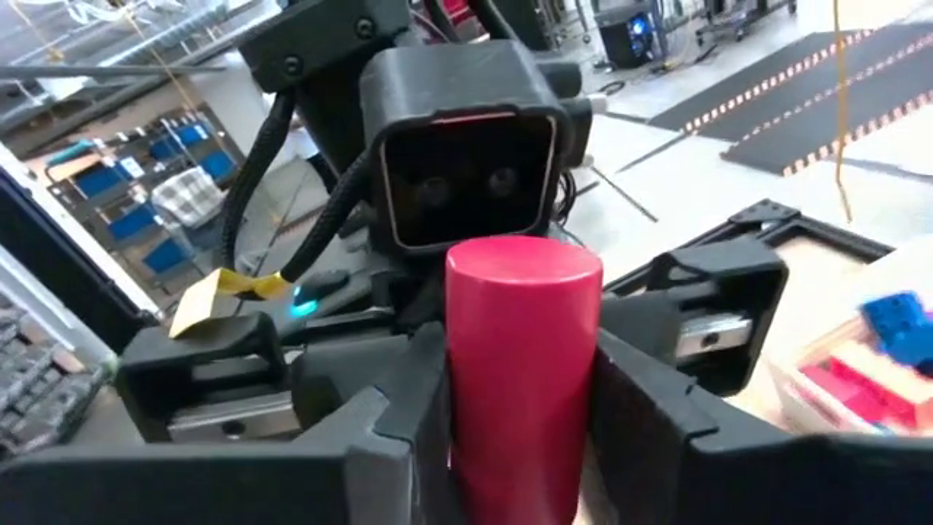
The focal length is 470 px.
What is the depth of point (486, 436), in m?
0.087
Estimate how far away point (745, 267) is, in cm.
13.2
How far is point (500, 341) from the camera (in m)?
0.082
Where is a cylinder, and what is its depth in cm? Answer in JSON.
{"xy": [522, 279], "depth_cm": 8.0}
